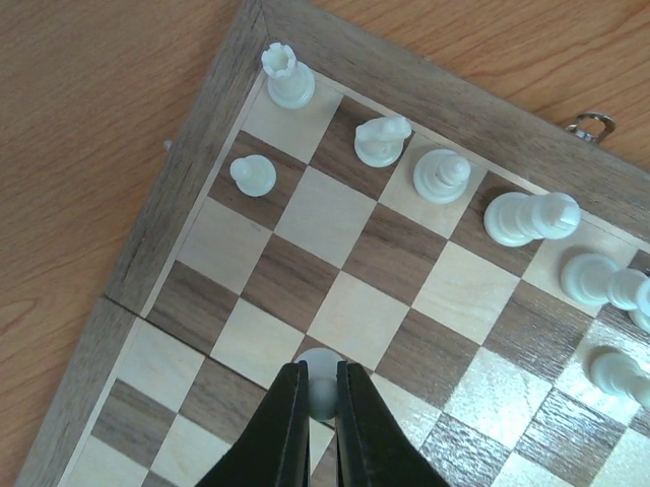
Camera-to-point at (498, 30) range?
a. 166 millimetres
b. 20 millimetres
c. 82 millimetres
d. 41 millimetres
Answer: a.
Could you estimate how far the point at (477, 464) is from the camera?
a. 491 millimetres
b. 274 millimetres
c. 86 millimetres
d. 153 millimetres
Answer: d.
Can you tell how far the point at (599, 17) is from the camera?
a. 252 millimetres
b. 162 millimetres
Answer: b.
